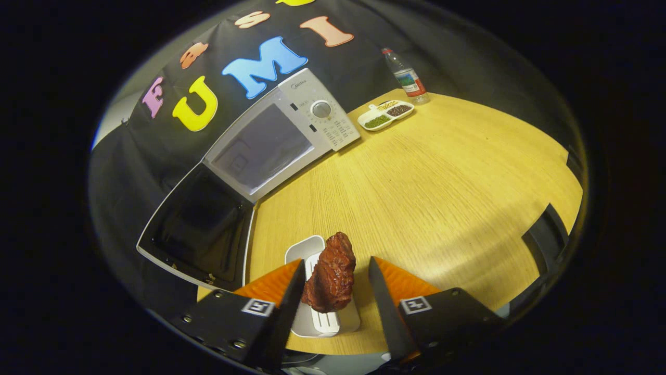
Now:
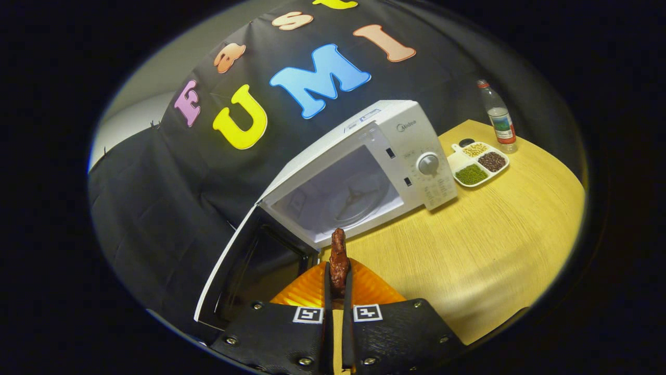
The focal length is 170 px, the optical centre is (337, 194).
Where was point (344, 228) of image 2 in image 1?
[271, 177]
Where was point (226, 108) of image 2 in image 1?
[184, 97]
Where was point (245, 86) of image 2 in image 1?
[202, 77]
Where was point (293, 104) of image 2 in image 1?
[239, 88]
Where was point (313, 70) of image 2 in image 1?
[258, 59]
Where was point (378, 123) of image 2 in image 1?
[278, 86]
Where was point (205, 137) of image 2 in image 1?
[166, 125]
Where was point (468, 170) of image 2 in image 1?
[376, 119]
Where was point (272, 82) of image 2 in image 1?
[224, 72]
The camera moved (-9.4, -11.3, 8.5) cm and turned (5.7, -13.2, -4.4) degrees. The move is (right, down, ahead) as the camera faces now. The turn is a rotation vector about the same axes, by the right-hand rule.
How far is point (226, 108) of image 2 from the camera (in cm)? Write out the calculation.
Match in image 1: (184, 97)
Lens distortion: too large to triangulate
Estimated depth ≈ 61.3 cm
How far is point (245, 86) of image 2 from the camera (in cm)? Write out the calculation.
Match in image 1: (202, 77)
Lens distortion: too large to triangulate
Estimated depth ≈ 55.7 cm
